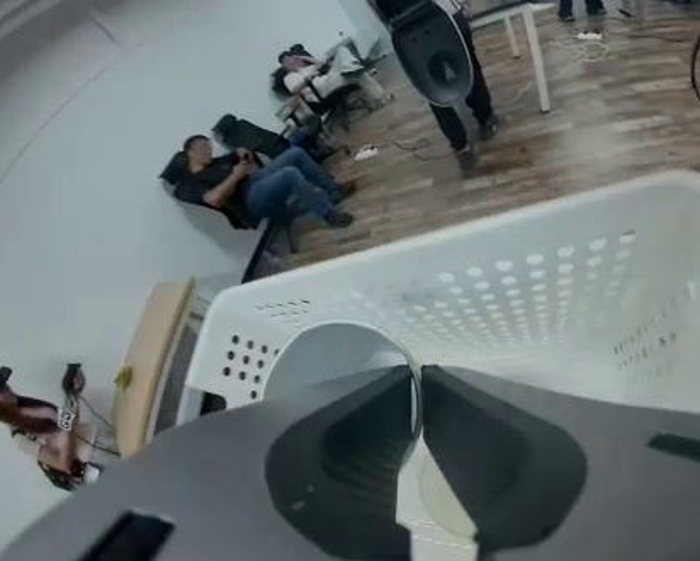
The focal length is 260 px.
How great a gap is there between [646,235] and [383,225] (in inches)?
64.99

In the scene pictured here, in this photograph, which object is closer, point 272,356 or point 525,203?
point 272,356

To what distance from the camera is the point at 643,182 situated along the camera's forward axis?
0.175 feet

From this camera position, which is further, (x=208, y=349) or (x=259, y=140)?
(x=259, y=140)

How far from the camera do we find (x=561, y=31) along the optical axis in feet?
4.227

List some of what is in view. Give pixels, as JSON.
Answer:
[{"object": "basket", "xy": [541, 305]}]

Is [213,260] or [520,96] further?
[213,260]

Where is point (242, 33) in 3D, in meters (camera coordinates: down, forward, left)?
(-2.739, 2.165, 1.433)

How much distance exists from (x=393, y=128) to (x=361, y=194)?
84.6 centimetres

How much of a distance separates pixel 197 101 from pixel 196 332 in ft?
6.686

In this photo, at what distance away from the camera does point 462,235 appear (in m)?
0.102

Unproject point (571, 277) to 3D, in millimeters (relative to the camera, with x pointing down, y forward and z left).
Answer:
(2, 108, -119)

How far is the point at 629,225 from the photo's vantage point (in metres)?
0.068

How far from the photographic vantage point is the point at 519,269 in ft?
0.368

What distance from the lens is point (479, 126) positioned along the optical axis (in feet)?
4.674

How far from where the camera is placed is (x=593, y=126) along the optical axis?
2.933 ft

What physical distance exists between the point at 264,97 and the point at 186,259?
6.393ft

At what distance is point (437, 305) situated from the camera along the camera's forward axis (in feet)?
0.535
